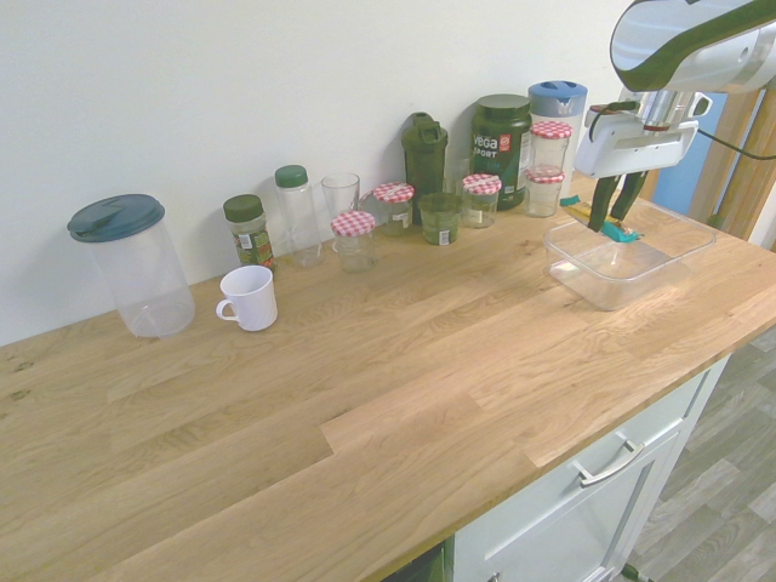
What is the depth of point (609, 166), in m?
0.636
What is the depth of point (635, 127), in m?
0.617
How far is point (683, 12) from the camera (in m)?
0.435
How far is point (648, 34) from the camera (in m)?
0.466
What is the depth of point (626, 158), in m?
0.642
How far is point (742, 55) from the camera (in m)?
0.473
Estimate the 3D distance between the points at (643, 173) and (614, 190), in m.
0.055
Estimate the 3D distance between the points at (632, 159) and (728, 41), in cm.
19.6
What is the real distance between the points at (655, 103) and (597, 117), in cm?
7.4
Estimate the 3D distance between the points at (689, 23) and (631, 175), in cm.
29.0
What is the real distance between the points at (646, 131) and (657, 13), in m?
0.195
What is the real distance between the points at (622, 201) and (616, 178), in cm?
6.5
